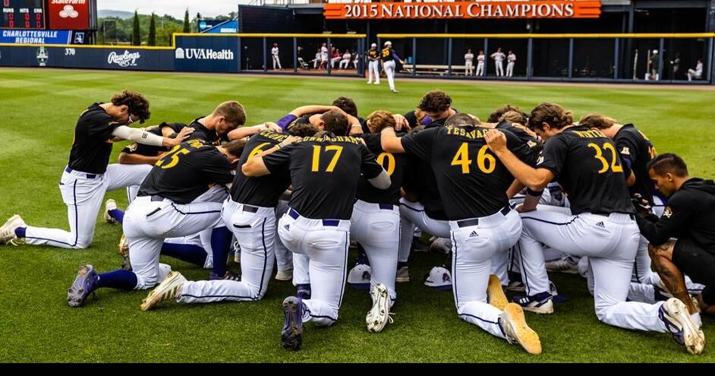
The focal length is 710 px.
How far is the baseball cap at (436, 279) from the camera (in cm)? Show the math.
Edges: (423, 282), (451, 282)
Actual size ≈ 24.5 cm
Size in the image = 451 - 423 = 28 px
Distance from the camera = focal length × actual size / size in the image = 710 × 24.5 / 28 = 621.2 cm
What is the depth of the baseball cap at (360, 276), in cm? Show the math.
Edges: (359, 263), (359, 288)
Actual size ≈ 21.8 cm
Size in the image = 288 - 263 = 25 px
Distance from the camera = focal length × actual size / size in the image = 710 × 21.8 / 25 = 619.1 cm
